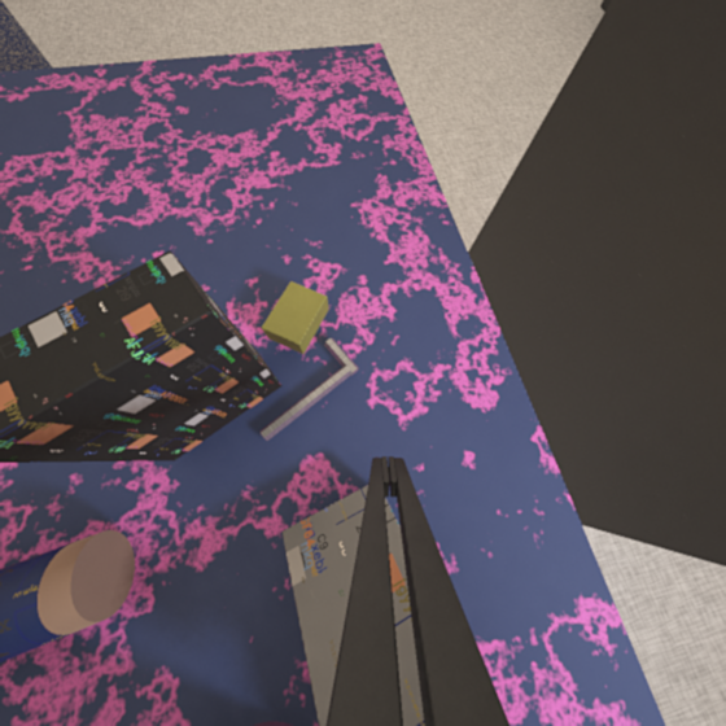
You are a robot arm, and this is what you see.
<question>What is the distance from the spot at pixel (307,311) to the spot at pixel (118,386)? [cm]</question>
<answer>13 centimetres</answer>
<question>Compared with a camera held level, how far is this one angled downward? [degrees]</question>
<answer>71 deg</answer>
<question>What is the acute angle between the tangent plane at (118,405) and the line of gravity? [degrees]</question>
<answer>0 deg</answer>
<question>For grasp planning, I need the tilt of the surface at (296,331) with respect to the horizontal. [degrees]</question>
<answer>1 deg</answer>
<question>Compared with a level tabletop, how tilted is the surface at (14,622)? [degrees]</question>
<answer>13 deg</answer>
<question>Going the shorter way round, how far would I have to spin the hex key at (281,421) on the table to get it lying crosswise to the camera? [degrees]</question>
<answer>40 deg</answer>
